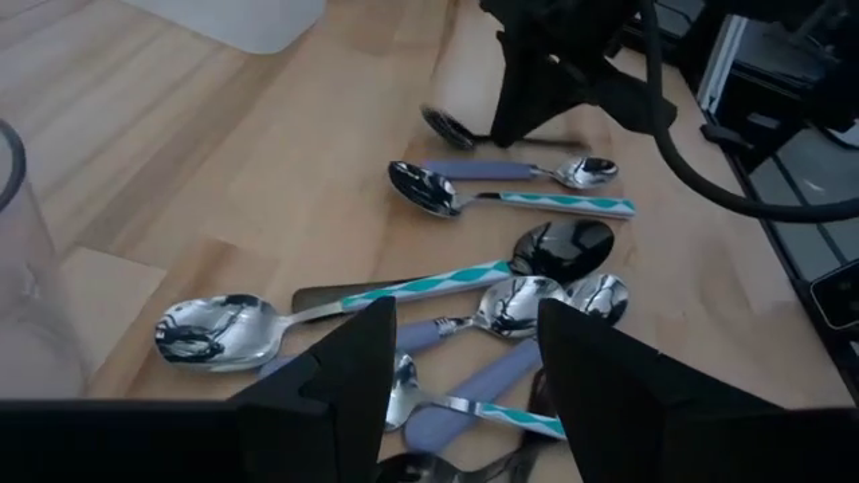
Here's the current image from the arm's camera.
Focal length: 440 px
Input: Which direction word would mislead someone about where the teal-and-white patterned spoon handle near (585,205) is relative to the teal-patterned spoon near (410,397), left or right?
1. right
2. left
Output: 2. left
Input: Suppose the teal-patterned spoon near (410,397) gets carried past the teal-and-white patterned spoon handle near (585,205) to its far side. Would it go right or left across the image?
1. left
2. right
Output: 2. right
